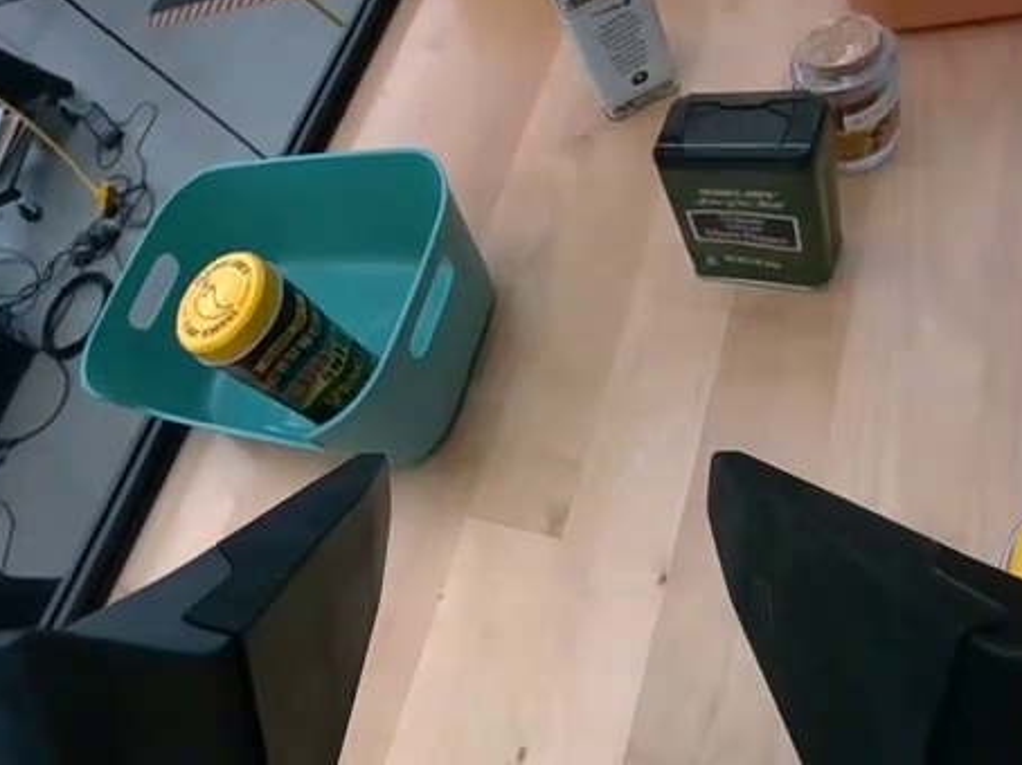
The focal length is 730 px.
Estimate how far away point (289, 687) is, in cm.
6.7
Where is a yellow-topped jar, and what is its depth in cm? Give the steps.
Pixel: (255, 329)
Edges: (244, 380), (304, 296)
Size in pixels = sqrt((304 - 244)**2 + (380 - 296)**2) = 103 px
Real size ~ 4.4 cm
Depth = focal length * real size / size in pixels = 730 * 4.4 / 103 = 31.2 cm
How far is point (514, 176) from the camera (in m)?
0.415
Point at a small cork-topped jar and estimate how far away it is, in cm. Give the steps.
Pixel: (845, 57)
Edges: (843, 17), (850, 172)
Size in pixels = sqrt((850 - 843)**2 + (172 - 17)**2) = 155 px
Real size ~ 6.3 cm
Depth = focal length * real size / size in pixels = 730 * 6.3 / 155 = 29.7 cm
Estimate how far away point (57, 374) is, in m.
2.149
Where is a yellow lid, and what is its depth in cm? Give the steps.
Pixel: (235, 291)
Edges: (194, 352), (262, 262)
Size in pixels = sqrt((262 - 194)**2 + (352 - 262)**2) = 113 px
Real size ~ 4.6 cm
Depth = focal length * real size / size in pixels = 730 * 4.6 / 113 = 29.7 cm
